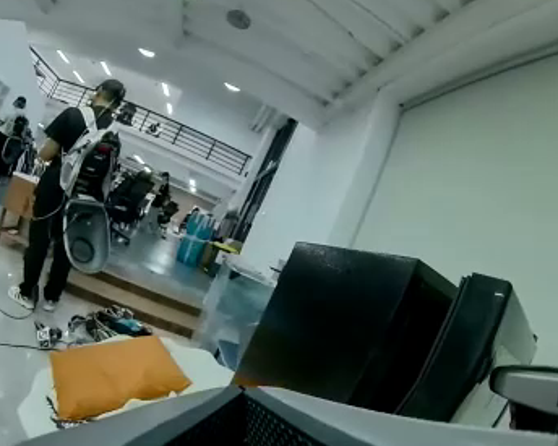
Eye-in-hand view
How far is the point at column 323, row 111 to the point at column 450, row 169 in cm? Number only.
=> 199
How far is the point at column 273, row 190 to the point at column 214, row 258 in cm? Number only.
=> 140
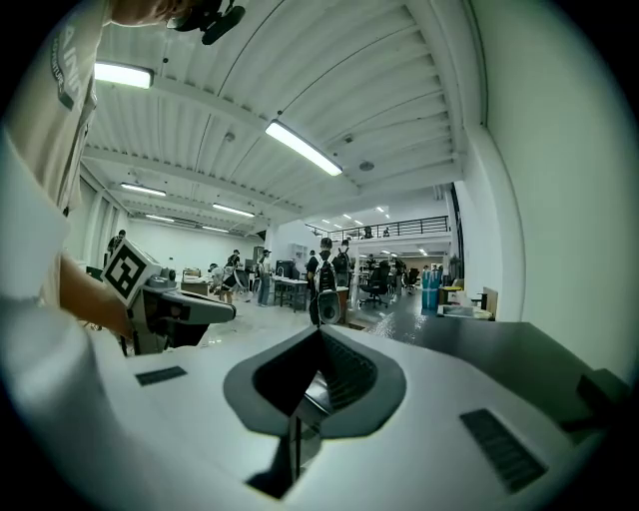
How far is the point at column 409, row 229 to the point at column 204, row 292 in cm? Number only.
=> 729
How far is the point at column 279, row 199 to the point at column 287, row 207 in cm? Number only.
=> 39
